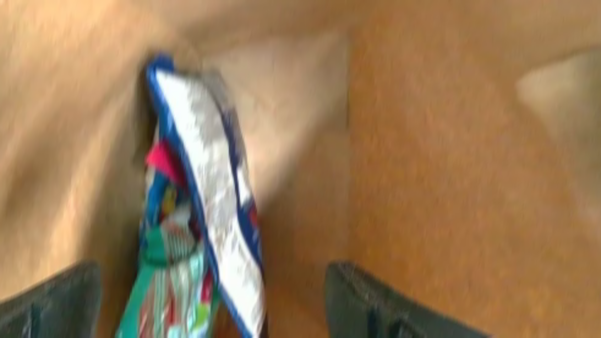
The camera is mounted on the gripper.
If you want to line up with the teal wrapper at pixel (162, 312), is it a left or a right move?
left
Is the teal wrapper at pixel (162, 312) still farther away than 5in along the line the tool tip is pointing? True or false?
false
